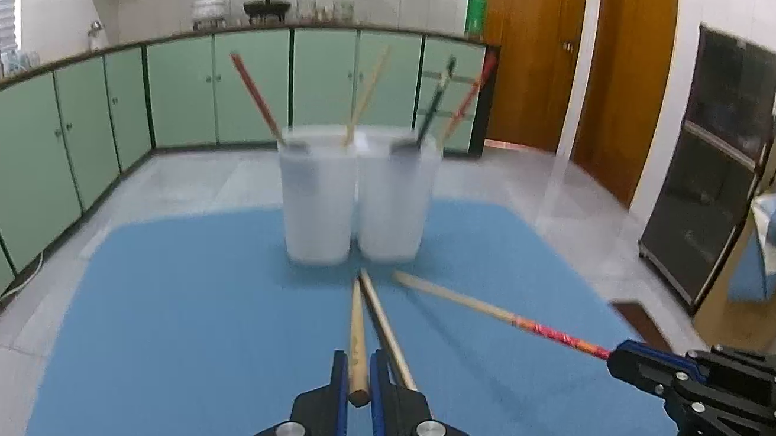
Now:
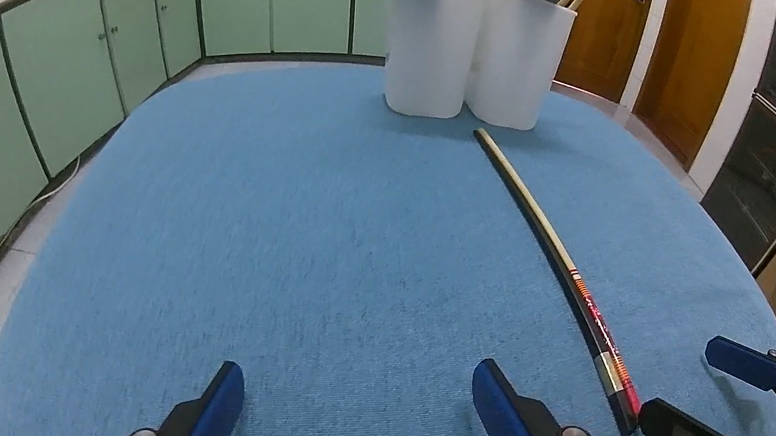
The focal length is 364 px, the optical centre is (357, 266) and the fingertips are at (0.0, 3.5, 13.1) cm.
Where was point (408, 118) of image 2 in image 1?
[304, 268]
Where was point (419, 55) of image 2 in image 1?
[306, 218]
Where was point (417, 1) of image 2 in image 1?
[299, 179]
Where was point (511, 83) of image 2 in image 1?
[389, 226]
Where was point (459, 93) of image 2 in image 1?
[345, 241]
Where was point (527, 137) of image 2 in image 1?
[410, 266]
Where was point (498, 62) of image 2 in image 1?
[375, 210]
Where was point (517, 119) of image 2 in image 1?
[400, 251]
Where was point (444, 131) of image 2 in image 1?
[333, 278]
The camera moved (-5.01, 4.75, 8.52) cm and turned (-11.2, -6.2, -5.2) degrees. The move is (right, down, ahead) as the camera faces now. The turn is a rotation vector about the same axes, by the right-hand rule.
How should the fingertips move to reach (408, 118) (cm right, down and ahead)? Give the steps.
In image 1: (304, 268)
Lens distortion: too large to triangulate
Depth ≈ 27.2 cm
Right of the camera ≈ 4.1 cm
Down from the camera ≈ -11.9 cm
From the fingertips = (right, down, depth) - fingertips = (4.1, -11.9, 27.2) - (0.0, 3.5, 13.1) = (4.1, -15.4, 14.1) cm
If I closed now, would that point be between the fingertips? no
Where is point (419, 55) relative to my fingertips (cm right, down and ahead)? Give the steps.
In image 1: (306, 218)
Lens distortion: too large to triangulate
Depth ≈ 23.4 cm
Right of the camera ≈ 4.5 cm
Down from the camera ≈ -15.7 cm
From the fingertips = (right, down, depth) - fingertips = (4.5, -15.7, 23.4) - (0.0, 3.5, 13.1) = (4.5, -19.2, 10.3) cm
If I closed now, would that point be between the fingertips? no
